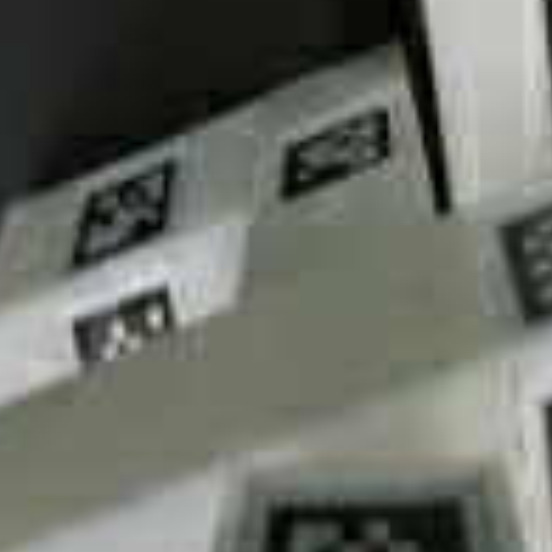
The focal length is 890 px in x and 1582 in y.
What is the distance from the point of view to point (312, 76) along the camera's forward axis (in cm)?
19.8

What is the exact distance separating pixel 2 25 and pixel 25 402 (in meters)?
0.09

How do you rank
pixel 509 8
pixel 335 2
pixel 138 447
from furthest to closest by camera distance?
1. pixel 335 2
2. pixel 509 8
3. pixel 138 447

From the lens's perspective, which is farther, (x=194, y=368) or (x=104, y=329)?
(x=104, y=329)

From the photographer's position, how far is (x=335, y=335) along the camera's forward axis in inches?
4.60

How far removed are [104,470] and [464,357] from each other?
0.04 m

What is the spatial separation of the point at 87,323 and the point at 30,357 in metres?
0.01

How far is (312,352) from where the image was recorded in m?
0.12

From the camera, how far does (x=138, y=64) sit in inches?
7.92

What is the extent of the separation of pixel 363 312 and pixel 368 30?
85 mm

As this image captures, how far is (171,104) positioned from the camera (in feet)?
0.67

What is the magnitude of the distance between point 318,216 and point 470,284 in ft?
0.14

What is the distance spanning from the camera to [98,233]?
0.616 feet

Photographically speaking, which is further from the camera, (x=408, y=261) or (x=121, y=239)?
(x=121, y=239)

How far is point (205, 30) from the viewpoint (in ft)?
0.65

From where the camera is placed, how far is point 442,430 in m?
0.10

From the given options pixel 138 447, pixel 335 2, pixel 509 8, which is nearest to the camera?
pixel 138 447

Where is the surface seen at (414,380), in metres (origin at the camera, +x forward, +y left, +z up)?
(0.105, -0.016, -0.007)

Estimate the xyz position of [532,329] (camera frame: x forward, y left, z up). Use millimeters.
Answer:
(104, -30, -4)

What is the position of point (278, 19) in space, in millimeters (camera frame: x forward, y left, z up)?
(197, -1, 32)

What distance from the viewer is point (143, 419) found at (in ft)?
0.39

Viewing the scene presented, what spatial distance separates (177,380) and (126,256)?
59mm
